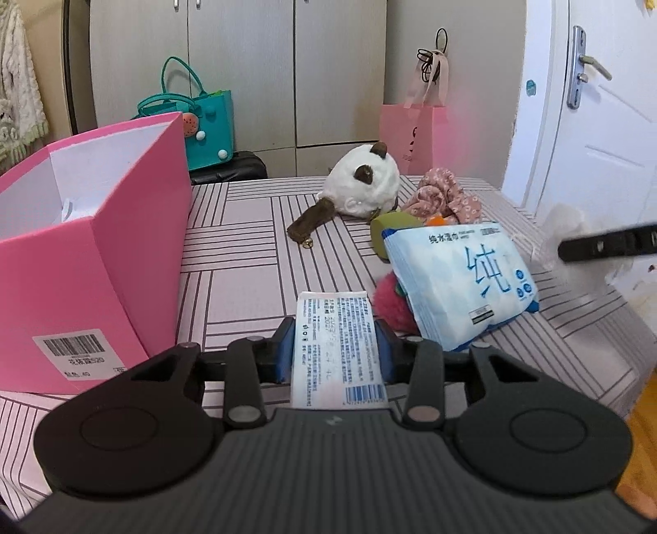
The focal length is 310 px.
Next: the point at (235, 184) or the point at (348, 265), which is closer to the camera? point at (348, 265)
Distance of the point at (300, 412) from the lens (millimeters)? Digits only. 62
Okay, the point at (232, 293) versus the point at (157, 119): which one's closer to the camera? point at (232, 293)
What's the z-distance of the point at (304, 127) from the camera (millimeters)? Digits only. 1045
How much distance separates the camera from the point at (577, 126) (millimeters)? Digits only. 542
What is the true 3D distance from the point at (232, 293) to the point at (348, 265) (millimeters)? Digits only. 96
